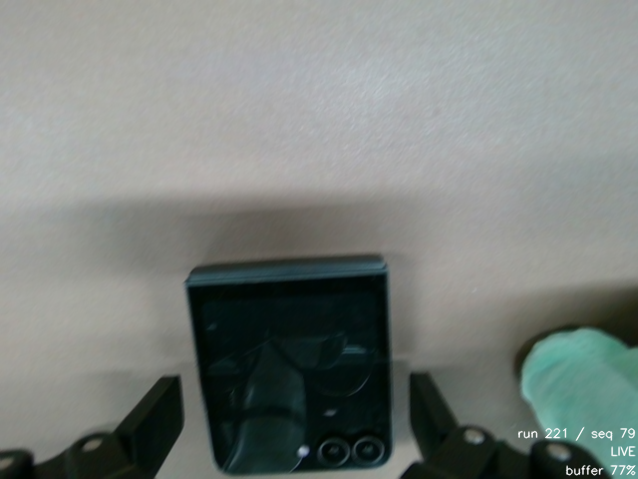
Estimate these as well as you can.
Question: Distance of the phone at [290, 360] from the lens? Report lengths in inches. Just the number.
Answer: 5.5

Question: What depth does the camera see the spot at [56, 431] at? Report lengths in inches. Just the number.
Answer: 6.3

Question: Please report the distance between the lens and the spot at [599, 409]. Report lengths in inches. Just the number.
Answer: 4.5

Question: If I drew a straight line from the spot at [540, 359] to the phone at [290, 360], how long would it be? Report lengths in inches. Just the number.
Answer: 3.6

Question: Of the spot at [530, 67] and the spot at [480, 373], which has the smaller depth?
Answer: spot at [530, 67]

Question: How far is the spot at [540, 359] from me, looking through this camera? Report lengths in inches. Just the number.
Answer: 5.6

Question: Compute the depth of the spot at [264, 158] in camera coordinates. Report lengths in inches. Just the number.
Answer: 5.5

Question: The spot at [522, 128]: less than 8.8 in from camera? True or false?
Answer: True

